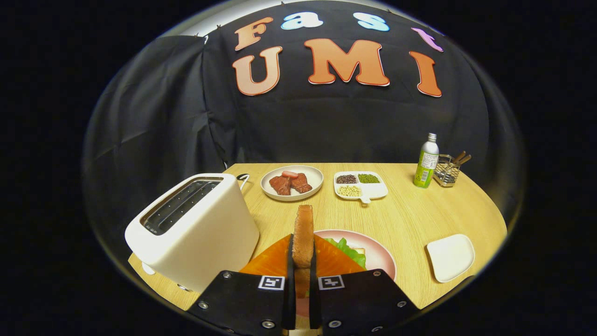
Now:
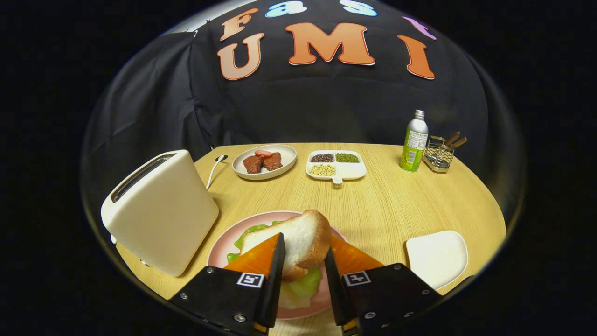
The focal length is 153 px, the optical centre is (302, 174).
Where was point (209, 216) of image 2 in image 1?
[252, 238]
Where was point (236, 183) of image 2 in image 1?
[267, 204]
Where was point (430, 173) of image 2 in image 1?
[439, 188]
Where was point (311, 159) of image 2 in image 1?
[337, 181]
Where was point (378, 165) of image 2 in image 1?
[395, 184]
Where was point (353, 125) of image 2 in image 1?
[368, 144]
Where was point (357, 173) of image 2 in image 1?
[381, 193]
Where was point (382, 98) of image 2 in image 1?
[395, 119]
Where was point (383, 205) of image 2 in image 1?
[405, 219]
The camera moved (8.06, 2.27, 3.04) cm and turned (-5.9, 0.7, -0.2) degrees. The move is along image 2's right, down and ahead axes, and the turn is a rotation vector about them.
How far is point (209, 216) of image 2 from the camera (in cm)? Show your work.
In image 1: (252, 238)
Lens distortion: too large to triangulate
Depth by eye ≈ 24.4 cm
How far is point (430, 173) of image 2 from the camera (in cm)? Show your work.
In image 1: (439, 188)
Lens distortion: too large to triangulate
Depth by eye ≈ 37.3 cm
